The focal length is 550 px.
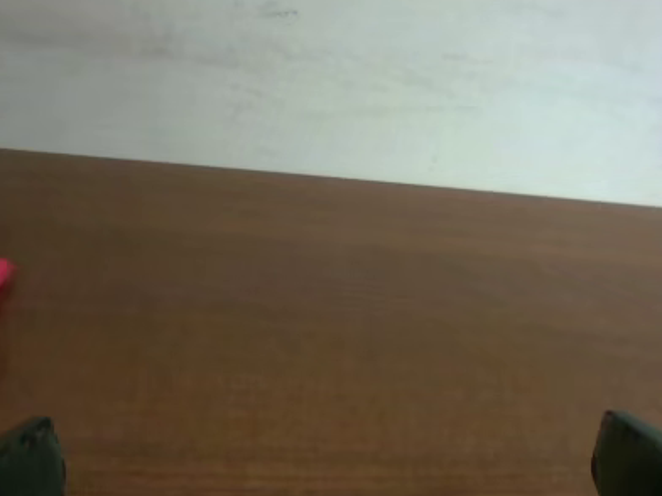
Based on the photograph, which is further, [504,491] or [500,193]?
[500,193]

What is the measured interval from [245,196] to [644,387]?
1.269 ft

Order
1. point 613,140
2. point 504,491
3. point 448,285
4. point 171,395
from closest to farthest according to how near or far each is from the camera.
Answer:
point 504,491 → point 171,395 → point 448,285 → point 613,140

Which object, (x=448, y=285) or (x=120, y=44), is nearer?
(x=448, y=285)

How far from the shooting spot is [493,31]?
554mm

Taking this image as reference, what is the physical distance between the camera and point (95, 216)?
494 millimetres

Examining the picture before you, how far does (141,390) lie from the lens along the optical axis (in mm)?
323

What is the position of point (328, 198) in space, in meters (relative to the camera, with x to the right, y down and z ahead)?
(-0.003, -0.052, 0.579)

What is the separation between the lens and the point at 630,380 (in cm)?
37.5

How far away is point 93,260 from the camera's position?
43.5 cm

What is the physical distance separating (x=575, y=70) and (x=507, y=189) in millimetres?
146

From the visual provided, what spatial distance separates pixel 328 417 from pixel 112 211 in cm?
30.3

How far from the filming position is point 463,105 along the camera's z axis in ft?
1.943

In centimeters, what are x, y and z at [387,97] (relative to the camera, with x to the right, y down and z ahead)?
(6.0, -16.1, 58.6)

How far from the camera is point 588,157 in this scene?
2.045 feet

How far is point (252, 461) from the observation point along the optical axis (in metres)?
0.289

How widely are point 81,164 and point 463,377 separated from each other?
0.454m

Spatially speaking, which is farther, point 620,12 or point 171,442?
point 620,12

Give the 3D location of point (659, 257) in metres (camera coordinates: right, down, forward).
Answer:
(0.328, 0.009, 0.542)

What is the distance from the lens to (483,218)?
1.882 feet

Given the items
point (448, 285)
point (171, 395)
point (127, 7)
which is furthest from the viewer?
point (127, 7)

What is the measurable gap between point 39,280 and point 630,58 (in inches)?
23.55

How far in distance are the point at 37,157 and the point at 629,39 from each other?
63.6 centimetres
